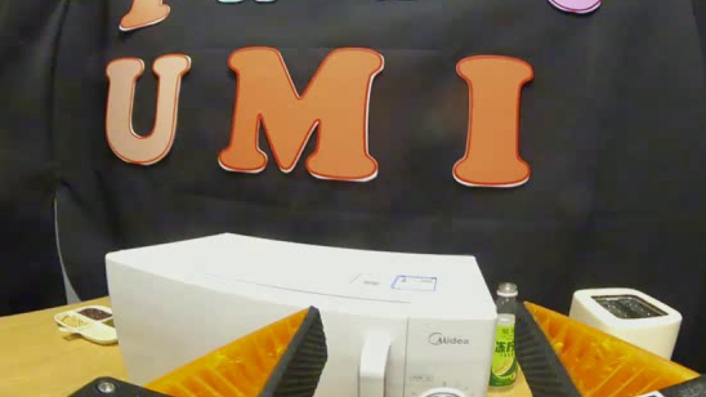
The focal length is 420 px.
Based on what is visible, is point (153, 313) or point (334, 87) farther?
point (334, 87)

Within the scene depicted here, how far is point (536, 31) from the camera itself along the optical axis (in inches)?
31.98

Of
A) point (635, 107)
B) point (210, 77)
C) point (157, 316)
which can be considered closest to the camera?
point (157, 316)

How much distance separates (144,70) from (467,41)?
816mm

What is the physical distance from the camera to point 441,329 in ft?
1.066

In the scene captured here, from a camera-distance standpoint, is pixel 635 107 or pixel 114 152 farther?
pixel 114 152

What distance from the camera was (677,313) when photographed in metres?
0.409

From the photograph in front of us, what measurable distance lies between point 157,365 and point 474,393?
1.031ft

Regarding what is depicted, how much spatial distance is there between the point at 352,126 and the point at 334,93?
98mm

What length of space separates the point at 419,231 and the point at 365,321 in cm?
53.3

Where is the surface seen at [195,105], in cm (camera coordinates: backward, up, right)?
(-93.6, 23.9, -39.1)

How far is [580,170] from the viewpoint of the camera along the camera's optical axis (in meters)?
0.784

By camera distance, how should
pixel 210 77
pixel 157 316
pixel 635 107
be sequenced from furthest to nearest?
pixel 210 77 → pixel 635 107 → pixel 157 316

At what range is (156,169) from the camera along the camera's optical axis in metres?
0.947

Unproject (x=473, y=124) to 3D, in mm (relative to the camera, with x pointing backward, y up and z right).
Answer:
(-835, 175, 254)

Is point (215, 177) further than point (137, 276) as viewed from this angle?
Yes

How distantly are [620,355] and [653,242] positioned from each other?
85.3 cm

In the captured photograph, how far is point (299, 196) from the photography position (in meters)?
0.907

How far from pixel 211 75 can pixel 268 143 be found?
24.5 cm

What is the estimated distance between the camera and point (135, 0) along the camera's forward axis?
3.059 feet

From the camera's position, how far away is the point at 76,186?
2.957 ft

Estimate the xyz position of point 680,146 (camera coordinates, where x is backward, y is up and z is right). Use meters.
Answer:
(-0.723, 0.102, 0.741)

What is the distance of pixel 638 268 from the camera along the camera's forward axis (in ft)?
2.436
